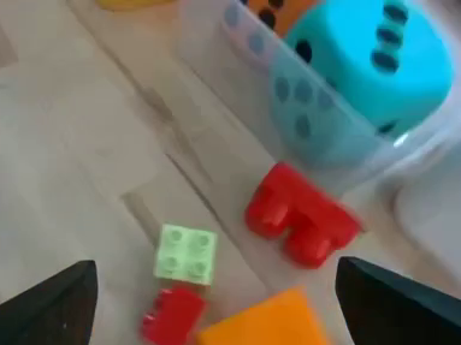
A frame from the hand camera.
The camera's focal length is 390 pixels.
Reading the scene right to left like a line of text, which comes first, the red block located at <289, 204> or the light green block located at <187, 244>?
the red block

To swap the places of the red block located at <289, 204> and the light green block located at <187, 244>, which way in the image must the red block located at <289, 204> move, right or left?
left

